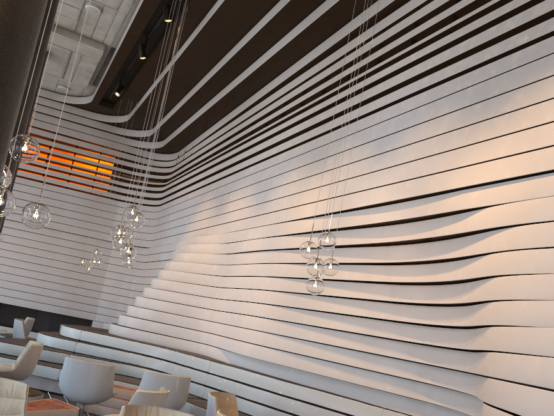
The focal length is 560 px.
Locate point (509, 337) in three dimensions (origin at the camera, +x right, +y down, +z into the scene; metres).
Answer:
(1.54, 0.85, 3.66)

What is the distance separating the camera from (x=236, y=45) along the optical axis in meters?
9.13

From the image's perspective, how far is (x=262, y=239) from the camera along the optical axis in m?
7.78

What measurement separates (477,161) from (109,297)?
1107 cm

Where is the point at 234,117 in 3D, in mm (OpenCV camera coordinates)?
(-793, -1677, 10716)

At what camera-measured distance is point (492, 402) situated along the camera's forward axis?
3605 millimetres

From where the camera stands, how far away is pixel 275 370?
703 cm

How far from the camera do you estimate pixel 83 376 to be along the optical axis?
5996 millimetres

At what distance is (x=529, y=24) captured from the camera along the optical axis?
4.51 metres

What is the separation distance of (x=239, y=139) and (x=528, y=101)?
21.3 ft

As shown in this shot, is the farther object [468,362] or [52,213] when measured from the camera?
[52,213]

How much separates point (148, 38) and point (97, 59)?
1.65 metres

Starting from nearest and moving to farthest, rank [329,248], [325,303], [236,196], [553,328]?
[553,328]
[329,248]
[325,303]
[236,196]

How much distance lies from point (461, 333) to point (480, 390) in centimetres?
66

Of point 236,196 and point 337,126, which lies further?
point 236,196

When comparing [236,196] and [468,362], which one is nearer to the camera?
[468,362]

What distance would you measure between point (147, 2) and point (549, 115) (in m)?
6.65

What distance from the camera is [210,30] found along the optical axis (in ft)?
29.2

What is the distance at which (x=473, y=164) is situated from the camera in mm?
4561

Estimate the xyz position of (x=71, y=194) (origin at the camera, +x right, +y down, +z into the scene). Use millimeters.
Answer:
(-5044, -320, 13907)

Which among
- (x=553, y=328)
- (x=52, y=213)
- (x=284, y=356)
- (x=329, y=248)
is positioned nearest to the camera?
(x=553, y=328)

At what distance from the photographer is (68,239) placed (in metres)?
13.8

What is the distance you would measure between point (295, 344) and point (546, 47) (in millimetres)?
4118
